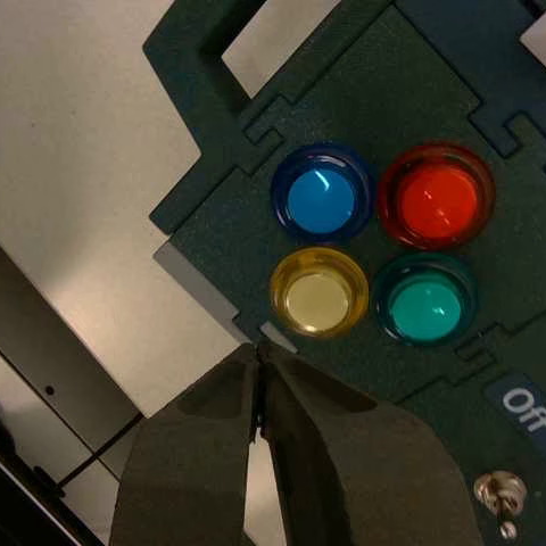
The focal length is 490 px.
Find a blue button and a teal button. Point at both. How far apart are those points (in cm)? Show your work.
Blue button: at (321, 204), depth ≈ 14.9 cm
Teal button: at (424, 306), depth ≈ 15.1 cm
Offset in the image plane ≈ 4.6 cm
Depth offset = 15.1 − 14.9 = 0.2 cm
Distance = √(offset in the image plane² + depth offset²) = √(4.6² + 0.2²) = 4.6 cm
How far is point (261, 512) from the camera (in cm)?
32.9
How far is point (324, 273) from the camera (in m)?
0.157
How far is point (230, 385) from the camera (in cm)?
10.2
